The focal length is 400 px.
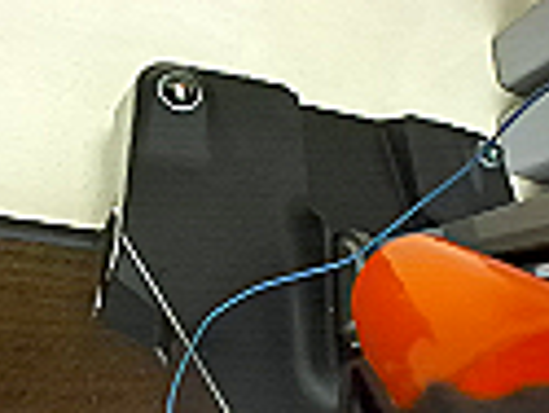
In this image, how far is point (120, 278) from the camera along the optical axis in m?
0.42

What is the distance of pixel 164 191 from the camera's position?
0.46 metres

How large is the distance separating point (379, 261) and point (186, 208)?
1.060ft

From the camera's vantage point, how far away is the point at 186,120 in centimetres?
50.7

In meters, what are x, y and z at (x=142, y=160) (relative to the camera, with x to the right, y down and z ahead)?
(-0.148, -0.052, 0.465)

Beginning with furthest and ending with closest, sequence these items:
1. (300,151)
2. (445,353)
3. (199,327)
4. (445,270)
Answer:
(300,151)
(199,327)
(445,270)
(445,353)

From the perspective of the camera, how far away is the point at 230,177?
49.1cm

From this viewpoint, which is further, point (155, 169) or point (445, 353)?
point (155, 169)

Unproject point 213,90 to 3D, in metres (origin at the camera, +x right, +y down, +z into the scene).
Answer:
(-0.081, -0.156, 0.540)

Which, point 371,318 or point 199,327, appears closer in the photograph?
point 371,318

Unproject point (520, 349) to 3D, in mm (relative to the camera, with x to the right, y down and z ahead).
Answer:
(61, 35, 94)

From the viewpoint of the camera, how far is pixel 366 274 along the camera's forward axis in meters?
0.17

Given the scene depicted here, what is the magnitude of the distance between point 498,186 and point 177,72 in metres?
0.56

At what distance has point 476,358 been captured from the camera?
0.324ft

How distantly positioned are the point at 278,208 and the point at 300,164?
7.6 cm

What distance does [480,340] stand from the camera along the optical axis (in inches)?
4.01

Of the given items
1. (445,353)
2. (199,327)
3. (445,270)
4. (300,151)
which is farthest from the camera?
(300,151)

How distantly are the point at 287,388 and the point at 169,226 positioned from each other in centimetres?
21.1

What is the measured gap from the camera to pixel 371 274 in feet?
0.55

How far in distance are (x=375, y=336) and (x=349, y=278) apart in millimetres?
276

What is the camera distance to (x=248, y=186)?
19.42 inches

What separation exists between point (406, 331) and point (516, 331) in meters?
0.04

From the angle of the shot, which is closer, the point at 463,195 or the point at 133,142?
the point at 133,142
